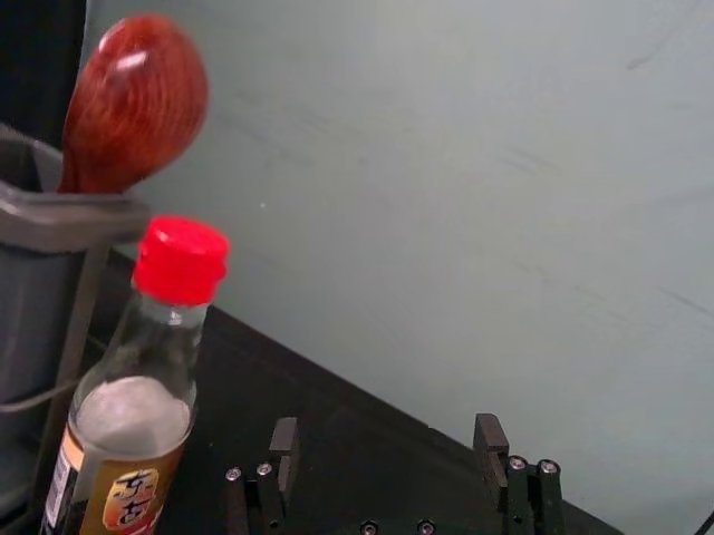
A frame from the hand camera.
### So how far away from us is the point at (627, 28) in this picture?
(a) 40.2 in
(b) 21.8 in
(b) 21.8 in

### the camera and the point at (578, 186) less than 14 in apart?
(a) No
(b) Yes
(a) No

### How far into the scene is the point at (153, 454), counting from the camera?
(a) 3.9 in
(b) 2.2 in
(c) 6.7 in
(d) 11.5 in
(c) 6.7 in

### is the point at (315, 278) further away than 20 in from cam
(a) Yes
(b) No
(a) Yes

